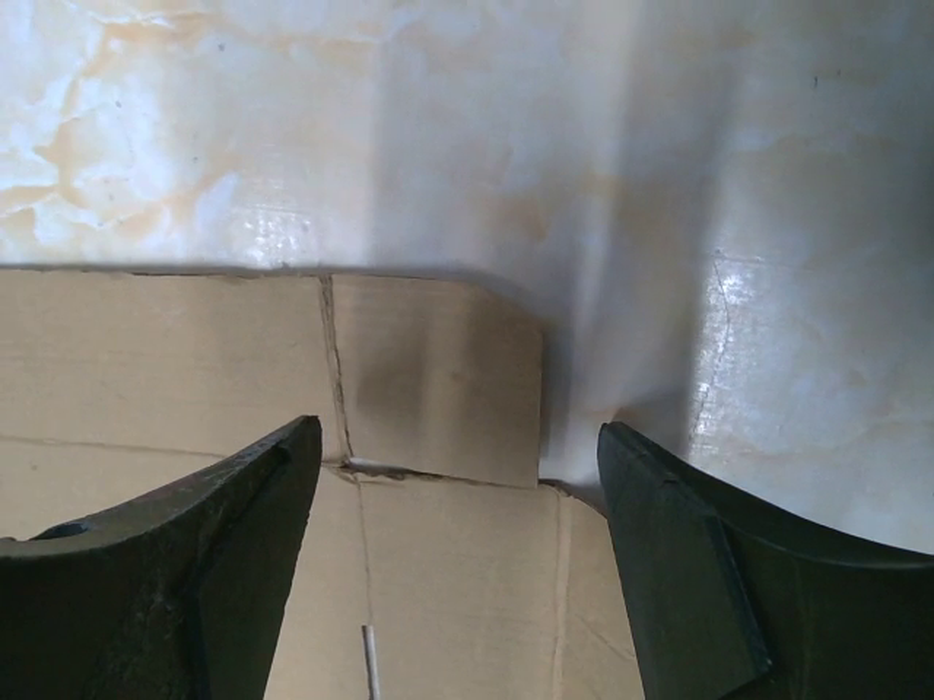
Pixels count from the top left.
The off-center distance of the cardboard at (477, 572) from the gripper centerline is 7 millimetres to the right.
